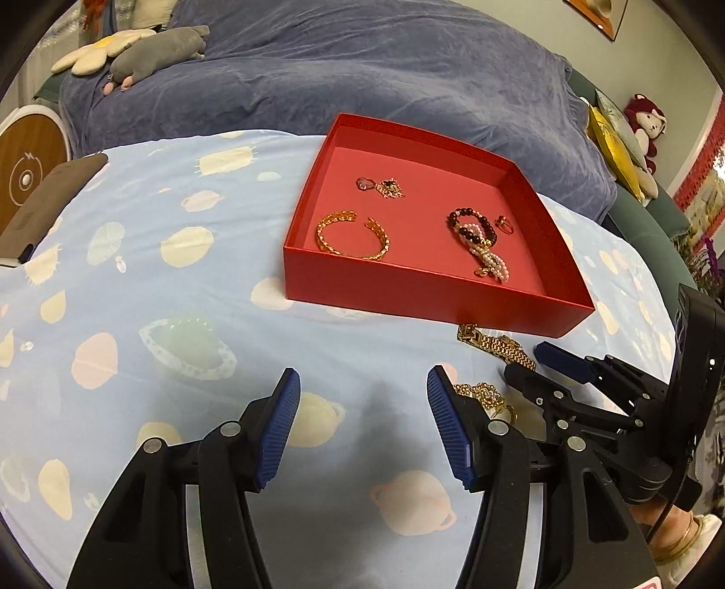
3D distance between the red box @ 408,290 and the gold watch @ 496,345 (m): 0.088
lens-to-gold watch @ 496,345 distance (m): 0.195
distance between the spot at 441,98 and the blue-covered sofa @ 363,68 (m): 0.273
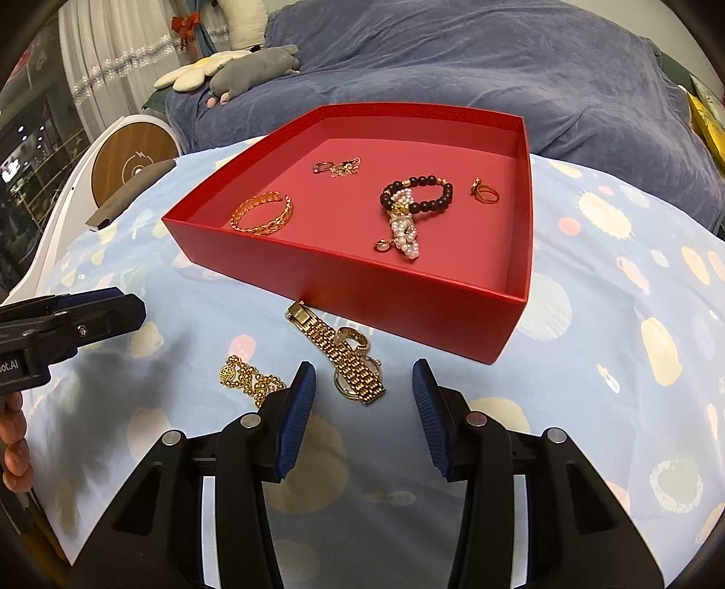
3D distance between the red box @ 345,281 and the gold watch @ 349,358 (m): 0.038
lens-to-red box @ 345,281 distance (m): 0.120
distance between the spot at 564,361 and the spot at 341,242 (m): 0.157
